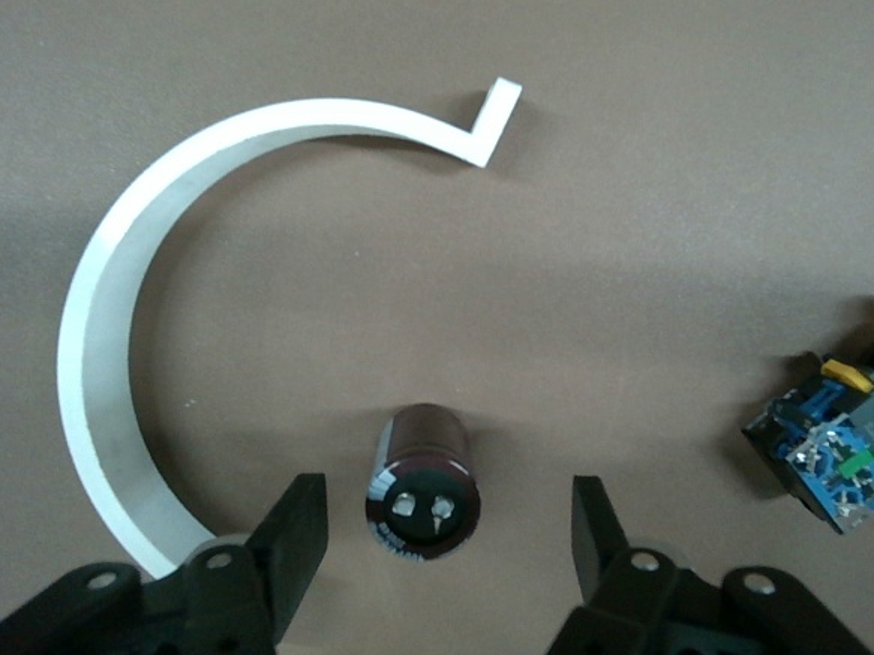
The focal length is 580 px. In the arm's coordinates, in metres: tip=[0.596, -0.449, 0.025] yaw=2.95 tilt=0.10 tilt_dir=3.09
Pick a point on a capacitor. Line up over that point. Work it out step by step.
Capacitor: at (425, 499)
Spot straight below the gripper: (448, 521)
Error right in the picture ≈ -0.006 m
Error up in the picture ≈ 0.014 m
Picture right, in the arm's axes = (cos(yaw), sin(yaw)) = (cos(2.95), sin(2.95)) = (-0.982, 0.190)
Picture up, in the arm's axes = (-sin(yaw), cos(yaw)) = (-0.190, -0.982)
Move = error right * picture right + error up * picture up = -0.006 * (-0.982, 0.190) + 0.014 * (-0.190, -0.982) = (0.003, -0.015) m
New position = tip + move = (0.596, -0.449) + (0.003, -0.015) = (0.599, -0.464) m
Length of the move = sqrt(0.003^2 + (-0.015)^2) = 0.015 m
Lined up before moving (within 0.02 m)? 0.015 < 0.02, so yes
